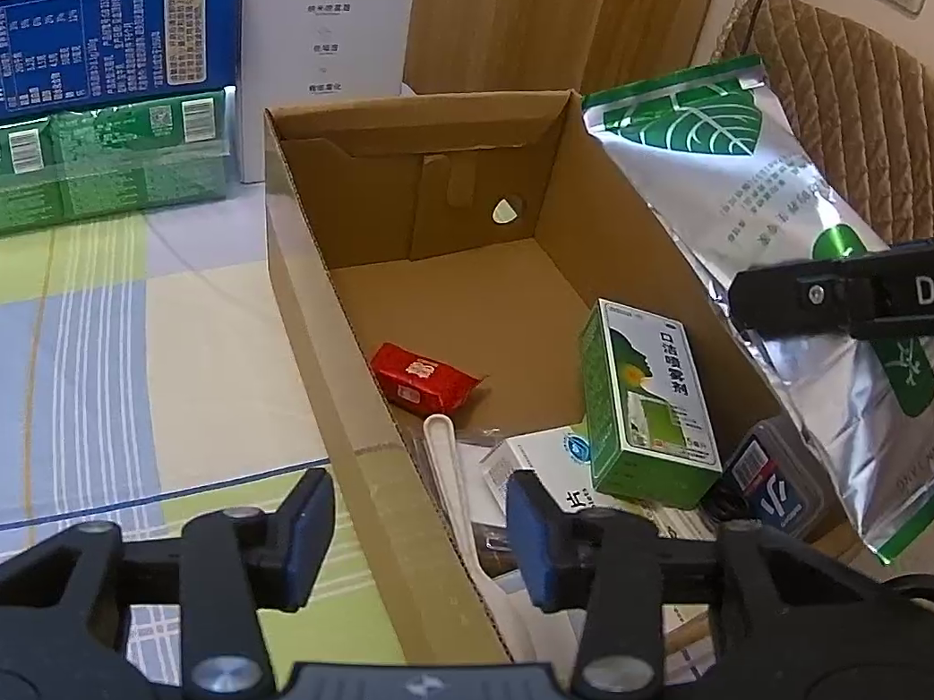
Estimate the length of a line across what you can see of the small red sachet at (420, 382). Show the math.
Physical span ≈ 3.1 cm
Opposite edges: (410, 410), (430, 359)
Span in pixels = √((430 − 410)² + (410 − 359)²) = 55 px
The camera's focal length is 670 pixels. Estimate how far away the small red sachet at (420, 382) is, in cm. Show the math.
Depth = focal length × physical span ÷ span in pixels = 670 × 3.1 ÷ 55 = 37.8 cm
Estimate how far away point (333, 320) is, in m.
0.263
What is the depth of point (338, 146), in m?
0.388
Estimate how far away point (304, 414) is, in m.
0.373
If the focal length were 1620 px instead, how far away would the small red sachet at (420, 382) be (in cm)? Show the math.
Depth = focal length × physical span ÷ span in pixels = 1620 × 3.1 ÷ 55 = 91.3 cm
